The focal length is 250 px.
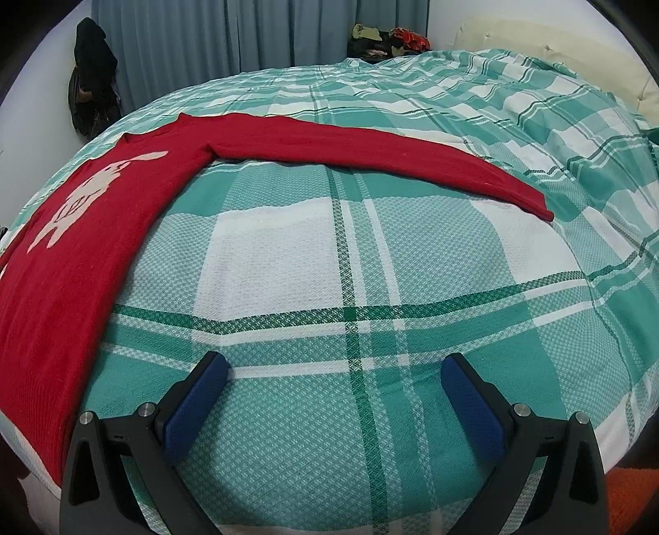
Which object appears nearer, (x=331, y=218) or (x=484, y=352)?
(x=484, y=352)

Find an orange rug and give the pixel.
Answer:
[634,497]

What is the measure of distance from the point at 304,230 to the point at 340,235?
1.8 cm

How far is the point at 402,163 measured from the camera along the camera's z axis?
0.170 meters

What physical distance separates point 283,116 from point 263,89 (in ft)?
1.128

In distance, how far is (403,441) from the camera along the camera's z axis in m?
0.080

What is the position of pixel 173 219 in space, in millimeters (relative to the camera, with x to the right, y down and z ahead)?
(-103, -41, 137)

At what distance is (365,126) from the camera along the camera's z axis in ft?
0.786

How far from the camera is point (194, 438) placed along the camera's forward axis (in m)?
0.066

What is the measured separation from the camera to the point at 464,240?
0.391 feet

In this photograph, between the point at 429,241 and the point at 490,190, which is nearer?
the point at 429,241

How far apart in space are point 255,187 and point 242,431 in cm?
14.0

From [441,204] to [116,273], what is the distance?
7.78 inches

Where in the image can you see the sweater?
(74, 268)

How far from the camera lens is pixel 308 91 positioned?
16.31 inches

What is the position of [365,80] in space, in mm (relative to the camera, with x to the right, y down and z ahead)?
(101, -584, 548)

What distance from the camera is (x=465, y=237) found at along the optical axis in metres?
0.120

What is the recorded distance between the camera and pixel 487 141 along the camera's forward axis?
0.795 feet

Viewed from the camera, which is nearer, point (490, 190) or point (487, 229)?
point (487, 229)
